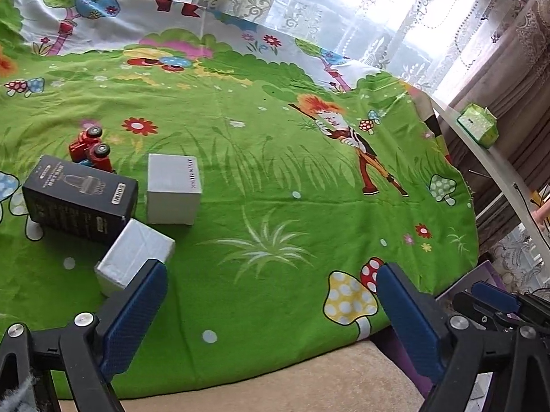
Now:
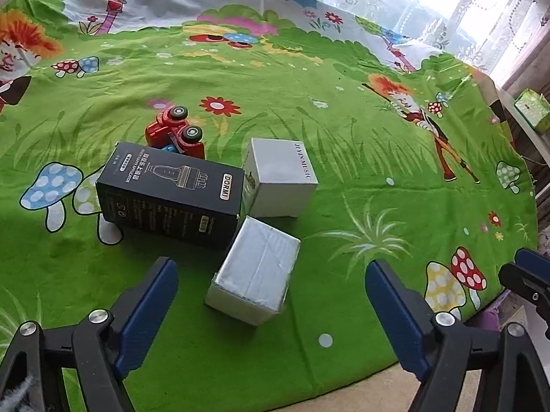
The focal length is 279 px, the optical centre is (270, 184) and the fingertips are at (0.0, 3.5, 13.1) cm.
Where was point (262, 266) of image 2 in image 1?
[136, 259]
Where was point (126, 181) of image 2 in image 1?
[43, 187]
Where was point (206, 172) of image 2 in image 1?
[105, 182]
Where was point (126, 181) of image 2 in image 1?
[43, 186]
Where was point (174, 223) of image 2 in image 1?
[79, 223]
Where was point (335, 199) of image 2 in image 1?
[233, 211]
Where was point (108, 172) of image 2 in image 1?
[31, 179]
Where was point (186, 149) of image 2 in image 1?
[95, 163]
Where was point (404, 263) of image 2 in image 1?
[301, 271]
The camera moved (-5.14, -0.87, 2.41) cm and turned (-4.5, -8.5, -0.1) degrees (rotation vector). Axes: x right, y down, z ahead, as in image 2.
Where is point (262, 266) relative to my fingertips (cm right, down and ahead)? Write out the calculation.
In image 1: (136, 259)
Lens distortion: too large to triangulate
Depth by eye ≈ 13.5 cm
Right of the camera = (x − centre x) × depth ÷ focal length = (262 − 270) × 13.5 ÷ 279 = -0.4 cm
Down from the camera = (y − centre y) × depth ÷ focal length = (266 − 184) × 13.5 ÷ 279 = 4.0 cm
Offset = (right, down, depth) − fingertips = (-0.4, 4.0, 13.5) − (0.0, 3.5, 13.1) = (-0.4, 0.5, 0.4) cm
If I closed now, would that point be between the fingertips? yes
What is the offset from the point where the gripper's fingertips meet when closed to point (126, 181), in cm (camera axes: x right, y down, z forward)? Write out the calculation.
In image 1: (43, 187)
Lens distortion: too large to triangulate
Depth by eye ≈ 13.7 cm
Right of the camera ≈ -7.8 cm
Down from the camera ≈ -0.1 cm
Offset = (right, down, depth) − fingertips = (-7.8, -0.1, 13.7) − (0.0, 3.5, 13.1) = (-7.8, -3.6, 0.6) cm
If I closed now, would that point be between the fingertips? no
